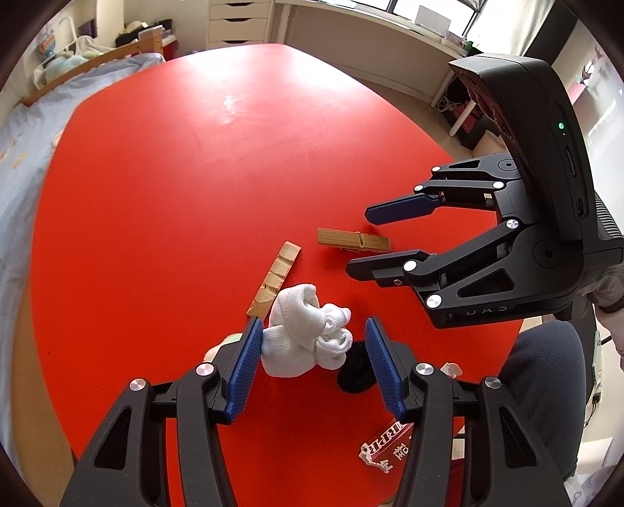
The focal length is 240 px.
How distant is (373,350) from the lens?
102 millimetres

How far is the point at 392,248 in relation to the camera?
191 mm

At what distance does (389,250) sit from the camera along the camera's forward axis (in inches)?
7.15

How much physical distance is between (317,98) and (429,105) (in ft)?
6.520

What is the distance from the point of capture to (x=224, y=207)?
6.89 inches

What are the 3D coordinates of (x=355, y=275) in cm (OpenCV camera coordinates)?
(2.6, 0.8, 15.4)

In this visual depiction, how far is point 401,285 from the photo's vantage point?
13.0cm

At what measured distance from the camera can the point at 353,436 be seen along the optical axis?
4.84 inches

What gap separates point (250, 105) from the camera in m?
0.245

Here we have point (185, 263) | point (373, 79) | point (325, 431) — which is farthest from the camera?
point (373, 79)

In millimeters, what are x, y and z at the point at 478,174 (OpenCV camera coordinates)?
(114, -62, 130)

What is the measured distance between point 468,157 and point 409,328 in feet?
5.560

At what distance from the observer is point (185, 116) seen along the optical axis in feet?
0.717

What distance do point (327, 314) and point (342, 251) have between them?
0.078 m

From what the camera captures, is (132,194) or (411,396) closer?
(411,396)

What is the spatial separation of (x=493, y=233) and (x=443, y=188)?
0.198 feet

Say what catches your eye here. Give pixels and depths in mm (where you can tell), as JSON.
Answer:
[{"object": "long desk", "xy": [390, 31]}, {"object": "pale green scrap", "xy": [233, 339]}, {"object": "black fuzzy ring", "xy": [353, 372]}, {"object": "red table", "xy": [175, 175], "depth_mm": 179}, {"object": "red wrapper", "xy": [384, 445], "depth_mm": 113}, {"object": "crumpled white cloth wad", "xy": [307, 332], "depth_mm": 103}]

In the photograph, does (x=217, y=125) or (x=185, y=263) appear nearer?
(x=185, y=263)
